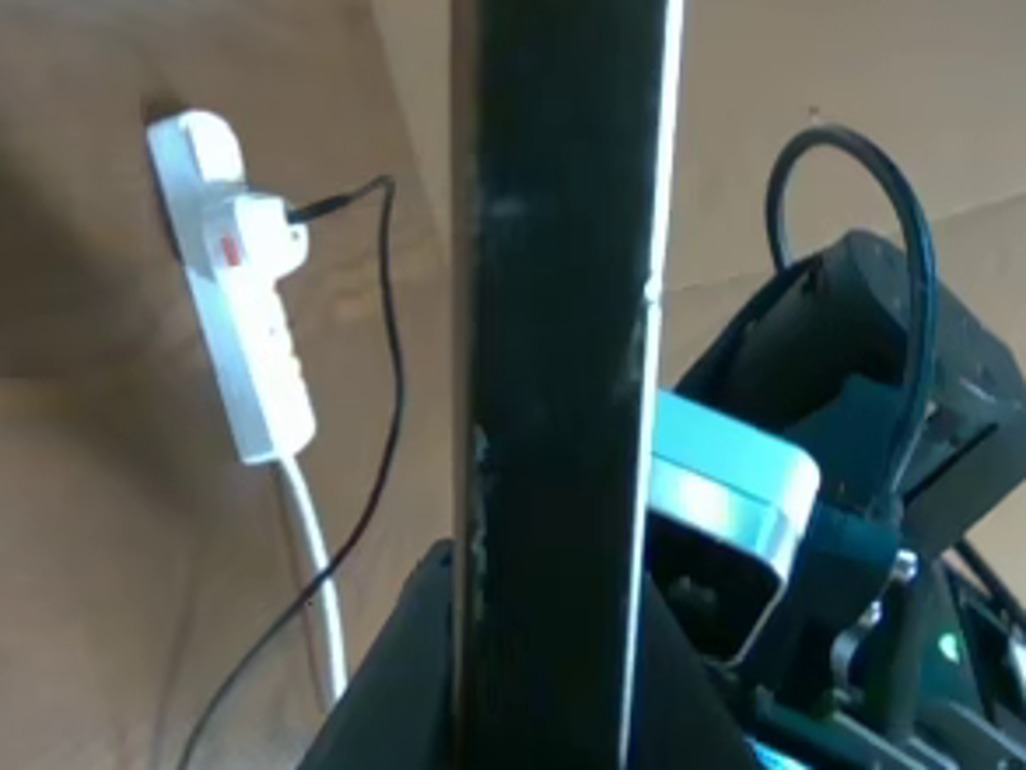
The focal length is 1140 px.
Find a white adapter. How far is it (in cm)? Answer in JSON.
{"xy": [239, 239], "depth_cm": 62.8}
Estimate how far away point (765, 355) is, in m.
0.283
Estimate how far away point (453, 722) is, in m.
0.069
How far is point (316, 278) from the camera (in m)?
0.813
